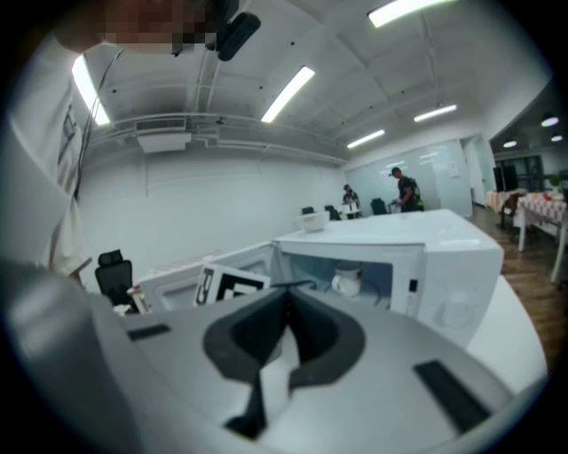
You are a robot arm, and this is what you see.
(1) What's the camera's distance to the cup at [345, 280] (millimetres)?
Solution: Roughly 326 millimetres from the viewpoint.
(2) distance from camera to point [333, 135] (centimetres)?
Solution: Roughly 430 centimetres.
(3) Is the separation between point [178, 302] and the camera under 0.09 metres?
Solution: No.
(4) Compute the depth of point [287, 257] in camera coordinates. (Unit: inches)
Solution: It's 15 inches away.
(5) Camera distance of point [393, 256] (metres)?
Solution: About 0.16 metres from the camera.
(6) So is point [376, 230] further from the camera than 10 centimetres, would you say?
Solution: Yes.
